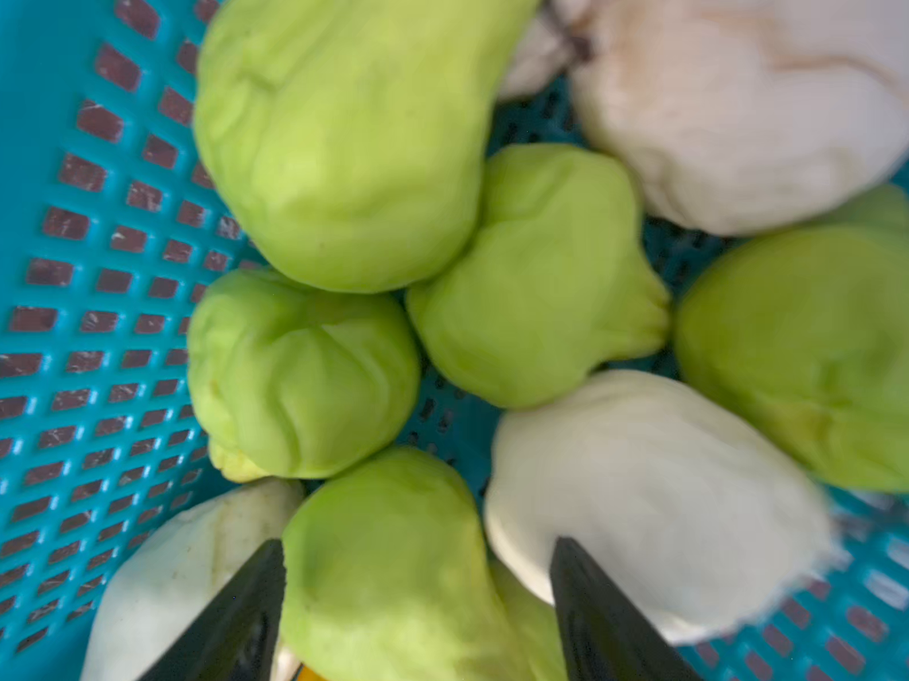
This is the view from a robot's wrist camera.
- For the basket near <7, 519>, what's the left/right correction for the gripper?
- About 10.9 centimeters left, I think.
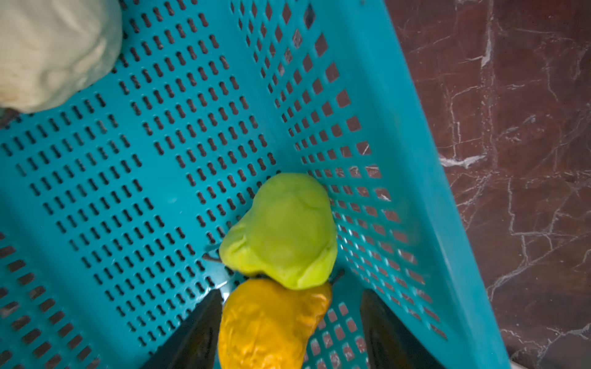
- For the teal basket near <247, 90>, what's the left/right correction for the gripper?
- About 3.5 centimeters left, I think.
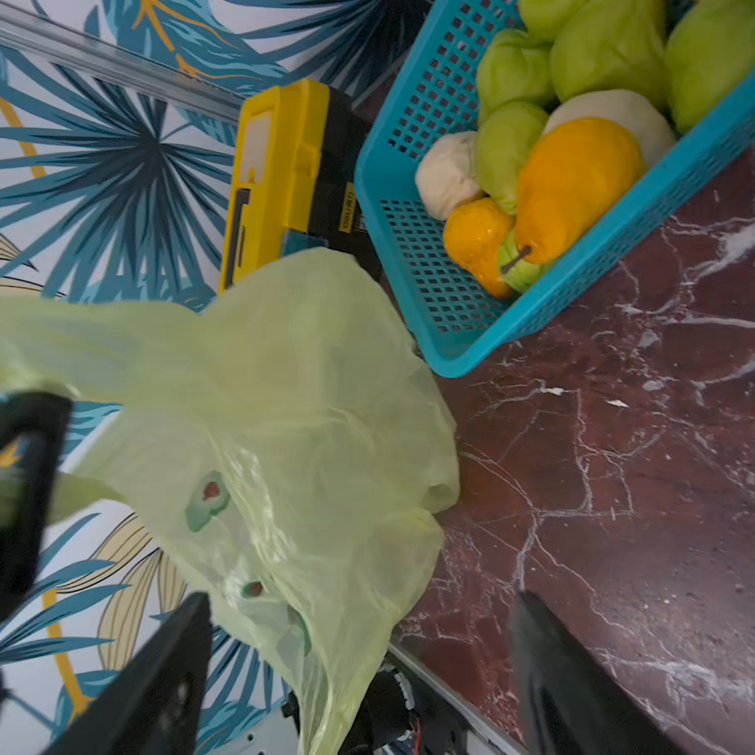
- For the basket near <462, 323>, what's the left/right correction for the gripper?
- About 9.0 centimeters right, I think.
